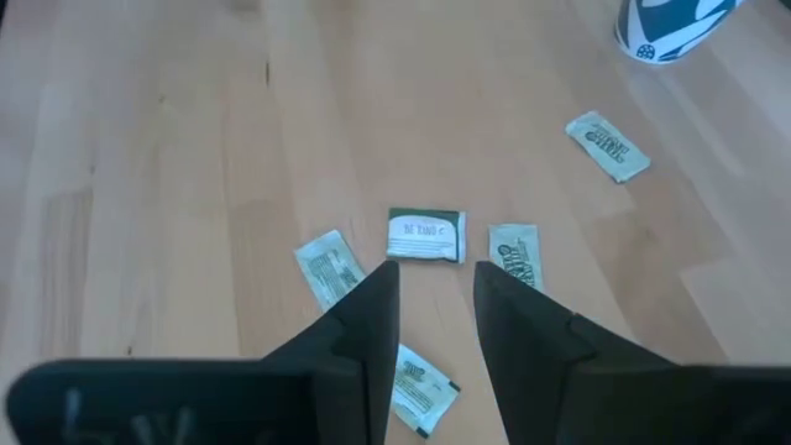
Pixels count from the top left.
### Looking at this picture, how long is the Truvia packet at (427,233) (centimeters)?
roughly 5.2 cm

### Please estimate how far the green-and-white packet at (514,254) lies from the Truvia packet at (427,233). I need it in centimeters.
roughly 6.0 cm

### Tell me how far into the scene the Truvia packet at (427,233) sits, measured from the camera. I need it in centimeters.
roughly 27.1 cm

